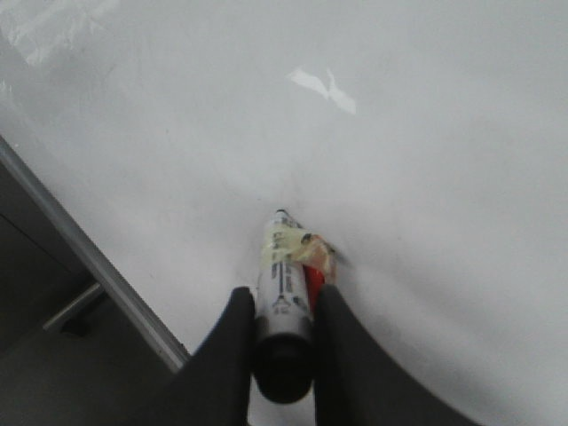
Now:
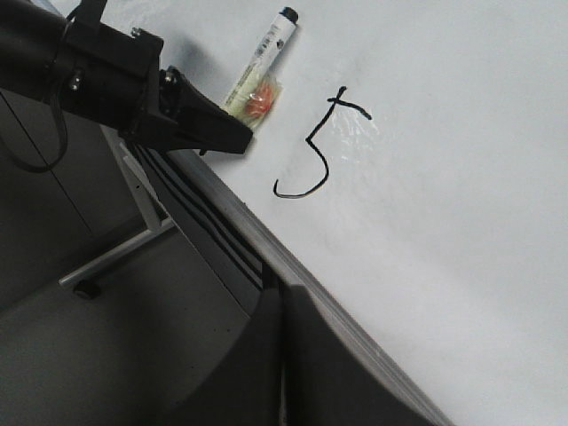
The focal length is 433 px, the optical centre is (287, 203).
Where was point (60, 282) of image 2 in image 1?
[44, 327]
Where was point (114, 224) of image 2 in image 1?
hidden
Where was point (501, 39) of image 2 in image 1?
[493, 166]
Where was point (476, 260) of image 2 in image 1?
out of view
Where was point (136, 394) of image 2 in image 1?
out of view
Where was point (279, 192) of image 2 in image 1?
hidden
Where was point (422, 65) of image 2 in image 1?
[381, 191]
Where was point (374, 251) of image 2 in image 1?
out of view
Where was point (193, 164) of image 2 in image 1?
[118, 286]
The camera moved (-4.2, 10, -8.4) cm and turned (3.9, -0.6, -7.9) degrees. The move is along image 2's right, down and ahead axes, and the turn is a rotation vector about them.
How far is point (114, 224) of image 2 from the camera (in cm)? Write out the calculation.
Same point in image 1: hidden, so can't triangulate
Estimated depth ≈ 130.6 cm
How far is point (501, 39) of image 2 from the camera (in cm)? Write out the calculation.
Same point in image 1: (493, 166)
Lens distortion: small
With the camera's turn undone = (493, 166) rotated by (-3.9, 0.6, 7.9) degrees = (499, 224)
Shift in y = 224 − 39 = 185 px
Pixels from centre = 224 − 203 = 21 px
Depth = (focal length × move down − pixels from centre × move ahead) / shift = (433 × 10 − 21 × (-8.4)) / 185 = (4330 − (-176.4)) / 185 = 4506.4 / 185 = 24.4 cm
